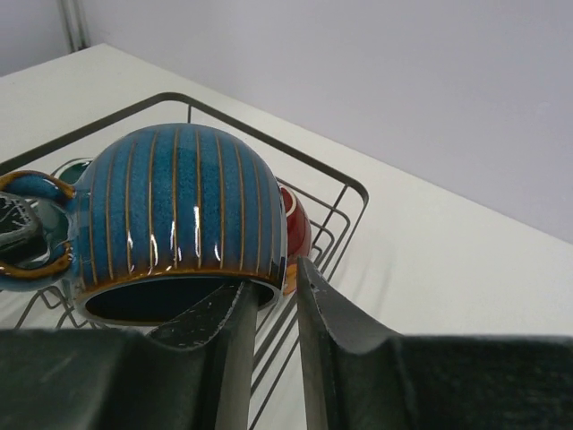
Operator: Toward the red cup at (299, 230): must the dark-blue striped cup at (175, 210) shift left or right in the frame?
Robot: Right.
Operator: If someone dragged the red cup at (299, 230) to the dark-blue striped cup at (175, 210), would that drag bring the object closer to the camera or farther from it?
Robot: Closer.
